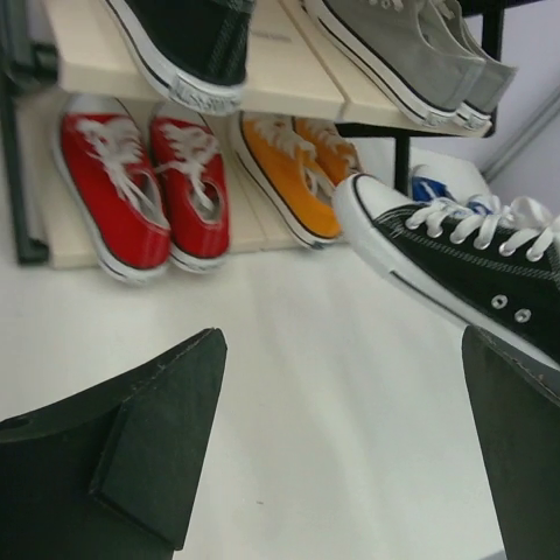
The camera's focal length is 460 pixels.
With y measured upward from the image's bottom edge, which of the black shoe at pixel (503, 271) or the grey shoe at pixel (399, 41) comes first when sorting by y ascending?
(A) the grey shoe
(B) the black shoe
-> (B)
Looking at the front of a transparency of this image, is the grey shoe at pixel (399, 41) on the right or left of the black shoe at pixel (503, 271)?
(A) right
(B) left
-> (B)
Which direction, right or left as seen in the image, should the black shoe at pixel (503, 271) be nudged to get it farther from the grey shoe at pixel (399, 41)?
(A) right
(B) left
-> (A)
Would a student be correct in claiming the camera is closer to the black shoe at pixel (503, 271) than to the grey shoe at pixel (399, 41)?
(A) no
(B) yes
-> (B)
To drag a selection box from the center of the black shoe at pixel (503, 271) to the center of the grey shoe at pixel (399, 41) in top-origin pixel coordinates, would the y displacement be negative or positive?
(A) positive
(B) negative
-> (B)
